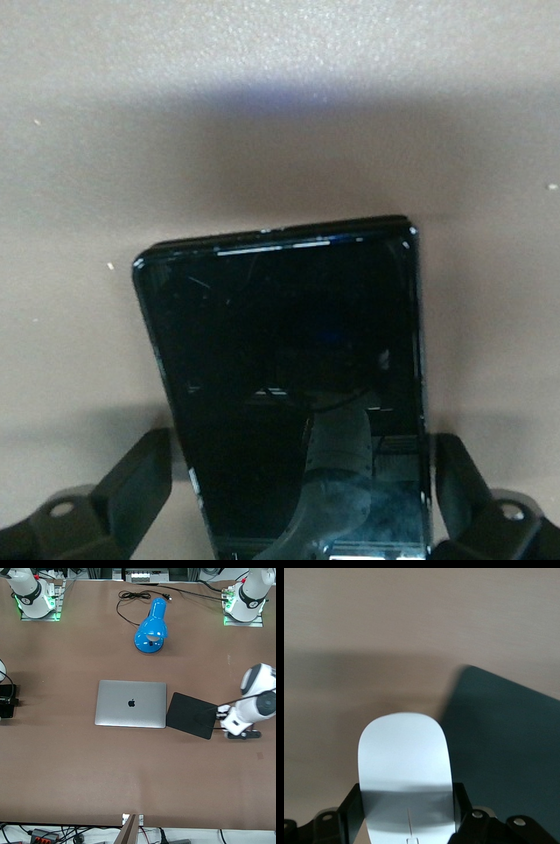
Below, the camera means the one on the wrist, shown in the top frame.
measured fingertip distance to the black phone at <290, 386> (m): 0.05
